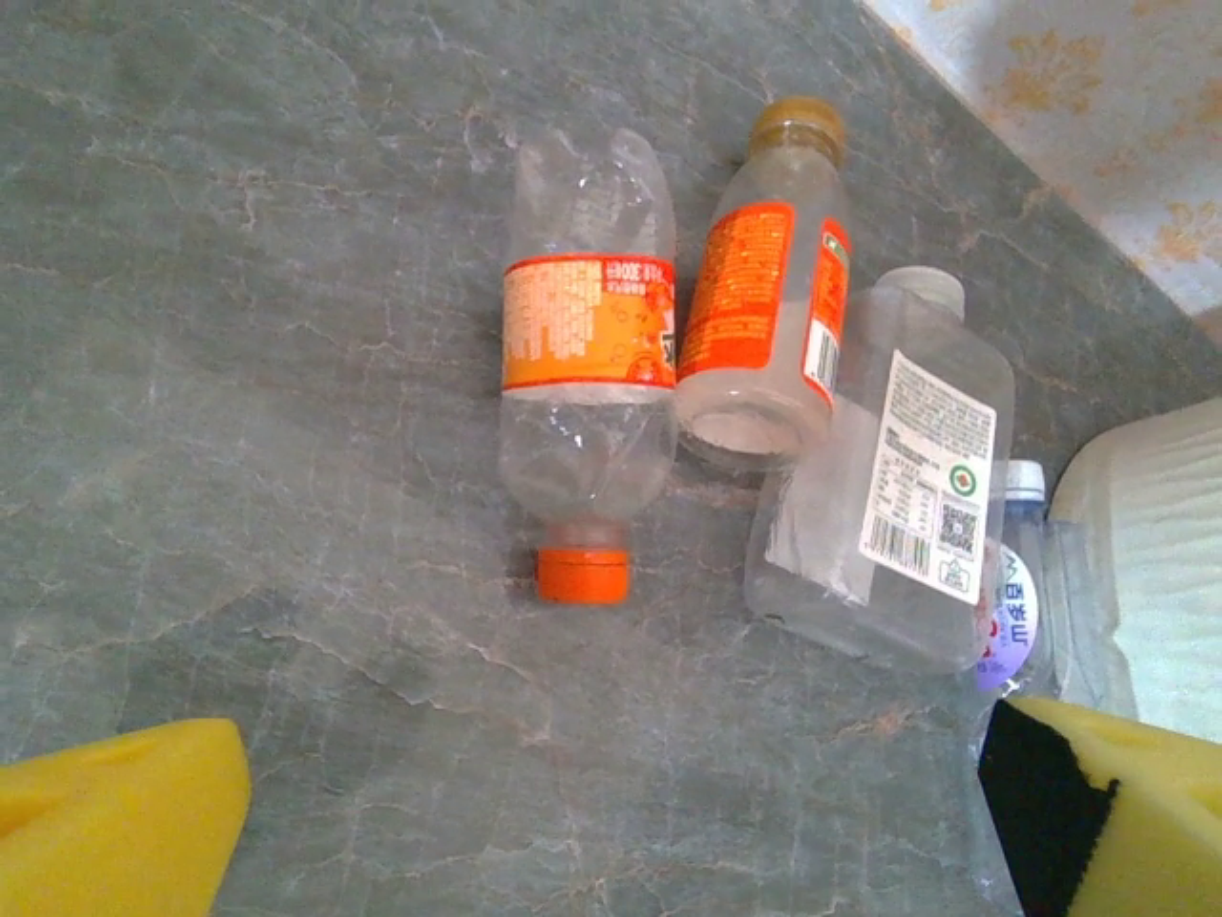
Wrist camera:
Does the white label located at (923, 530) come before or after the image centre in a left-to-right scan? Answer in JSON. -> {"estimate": "after"}
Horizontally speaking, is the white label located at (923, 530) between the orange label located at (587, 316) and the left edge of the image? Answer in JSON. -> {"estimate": "no"}
